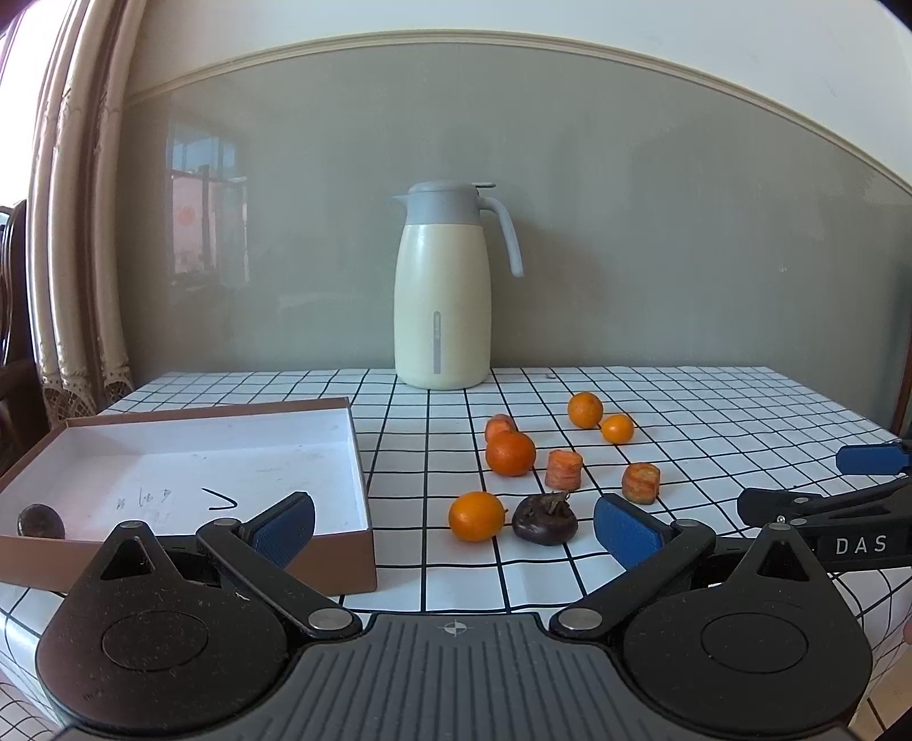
The estimated depth of the dark fruit at [542, 518] from the camera is 271 mm.
A gripper closing on the dark fruit at [542, 518] needs an opening of about 44 mm.
Out of the box at [109, 469] and the cream thermos jug at [442, 299], the one further from the camera is the cream thermos jug.
